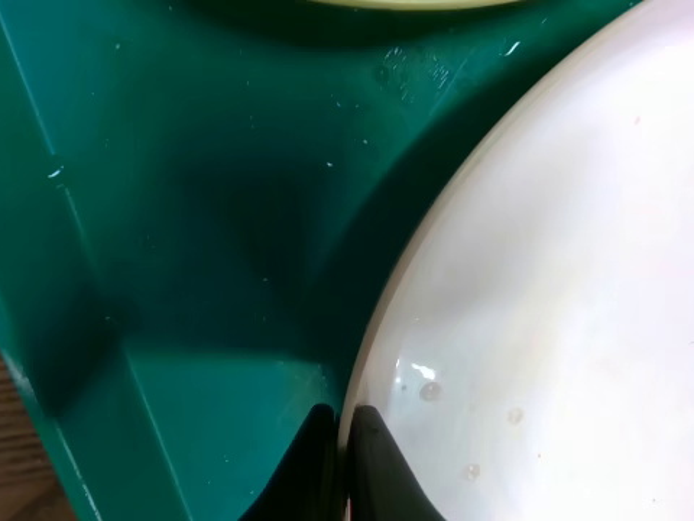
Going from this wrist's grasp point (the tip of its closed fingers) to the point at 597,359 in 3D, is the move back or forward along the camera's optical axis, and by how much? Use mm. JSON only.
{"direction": "forward", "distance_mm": 20}

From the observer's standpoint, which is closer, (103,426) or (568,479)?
(103,426)

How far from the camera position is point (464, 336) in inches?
4.13

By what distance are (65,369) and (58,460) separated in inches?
0.76

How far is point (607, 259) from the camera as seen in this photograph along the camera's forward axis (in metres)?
0.107

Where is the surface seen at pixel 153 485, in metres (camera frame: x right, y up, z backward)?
(-0.047, -0.055, -0.114)

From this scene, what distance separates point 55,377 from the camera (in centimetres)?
9.4

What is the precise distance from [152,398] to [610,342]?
0.111 meters

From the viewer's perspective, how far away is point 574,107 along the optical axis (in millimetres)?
94

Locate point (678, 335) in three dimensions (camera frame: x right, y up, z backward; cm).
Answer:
(8.3, -1.9, -11.7)

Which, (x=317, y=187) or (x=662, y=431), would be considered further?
(x=662, y=431)

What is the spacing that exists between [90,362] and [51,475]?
4.1cm

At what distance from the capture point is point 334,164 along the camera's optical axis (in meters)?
0.098

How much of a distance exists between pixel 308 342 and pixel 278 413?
20 mm

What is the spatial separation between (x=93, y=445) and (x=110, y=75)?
7.7 centimetres

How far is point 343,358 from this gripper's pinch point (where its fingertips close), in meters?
0.019

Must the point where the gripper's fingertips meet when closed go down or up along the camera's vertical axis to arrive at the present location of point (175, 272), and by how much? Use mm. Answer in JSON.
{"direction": "up", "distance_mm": 31}

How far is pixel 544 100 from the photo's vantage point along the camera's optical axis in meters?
0.092

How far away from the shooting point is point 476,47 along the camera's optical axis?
0.093m

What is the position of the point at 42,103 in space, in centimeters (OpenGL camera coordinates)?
(-5.9, 3.0, -8.9)

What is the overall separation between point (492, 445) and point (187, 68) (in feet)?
0.355

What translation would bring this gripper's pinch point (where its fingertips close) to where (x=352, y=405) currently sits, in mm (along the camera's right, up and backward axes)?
(3, 4, -3)

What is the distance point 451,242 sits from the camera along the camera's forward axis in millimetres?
98

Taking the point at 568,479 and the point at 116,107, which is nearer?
the point at 116,107

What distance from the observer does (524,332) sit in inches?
4.28
